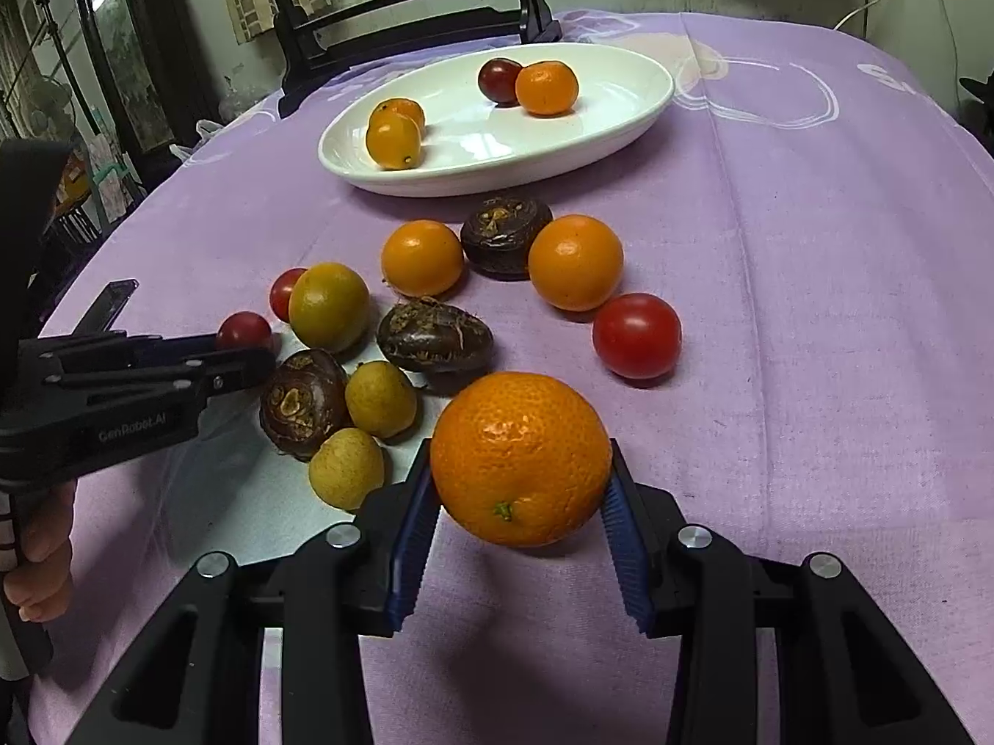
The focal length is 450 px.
Prompt: After a horizontal flip of the picture, would the yellow fruit at <328, 298> sit further to the right or left than the red tomato at <634, 328>?
A) right
B) left
Response: A

Prompt: Would turning the camera left reduce the error in centring the yellow fruit at <328, 298>?
A) yes
B) no
Response: A

